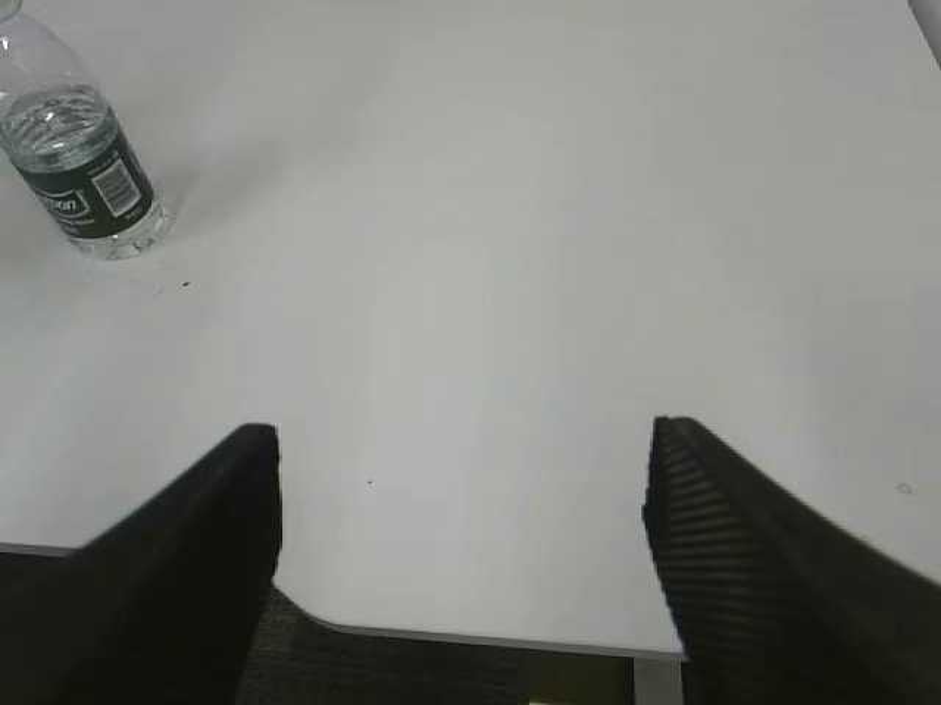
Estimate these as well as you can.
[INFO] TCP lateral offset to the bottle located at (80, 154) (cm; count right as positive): -20
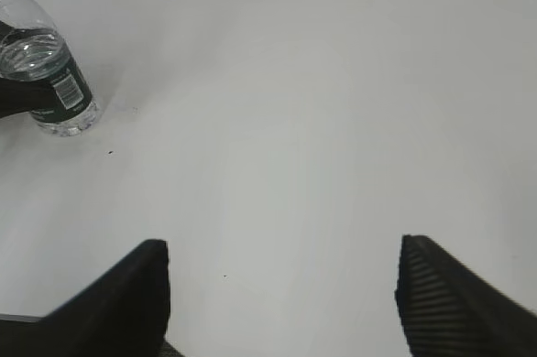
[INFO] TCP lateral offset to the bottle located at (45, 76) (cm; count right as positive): -20
